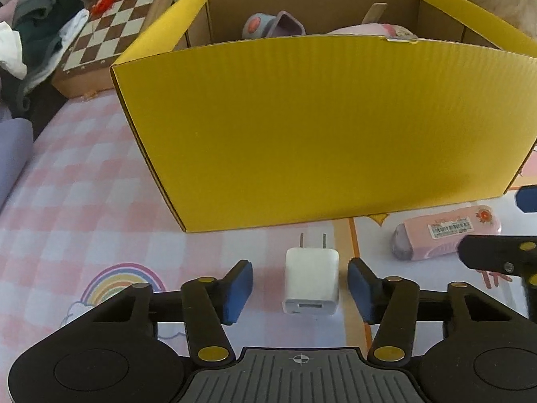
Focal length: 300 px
<question>Tell me the move, in the camera's own directions (left/right, up/down, forward/back), that brings the yellow cardboard box located at (257, 132) to where the white charger plug located at (311, 268) is.</question>
<answer>Right 24 millimeters / down 63 millimeters / forward 12 millimeters</answer>
<question>Is the white charger plug narrow enough for the fingers, given they open to 10 millimeters?</question>
<answer>Nope</answer>
